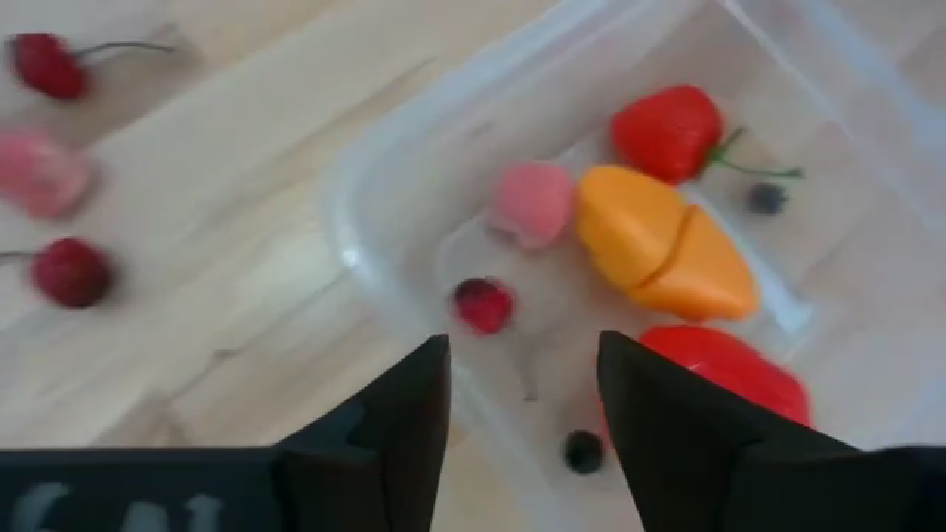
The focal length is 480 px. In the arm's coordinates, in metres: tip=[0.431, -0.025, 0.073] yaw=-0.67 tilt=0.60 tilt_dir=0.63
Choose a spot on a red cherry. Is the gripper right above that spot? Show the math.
Red cherry: at (484, 300)
Going straight down, the gripper lands at: (469, 365)
Gap right in the picture: about 0.003 m
Gap up in the picture: about 0.022 m
Picture right, in the arm's axes = (cos(yaw), sin(yaw)) = (cos(-0.67), sin(-0.67)) = (0.784, -0.621)
Picture up, in the arm's axes = (-sin(yaw), cos(yaw)) = (0.621, 0.784)
Move = gap right * picture right + gap up * picture up = 0.003 * (0.784, -0.621) + 0.022 * (0.621, 0.784) = (0.016, 0.015) m
Target = tip + move = (0.431, -0.025) + (0.016, 0.015) = (0.447, -0.010) m
Distance to move = sqrt(0.016^2 + 0.015^2) = 0.022 m
Lined up (within 0.02 m)? 0.022 >= 0.02, so no
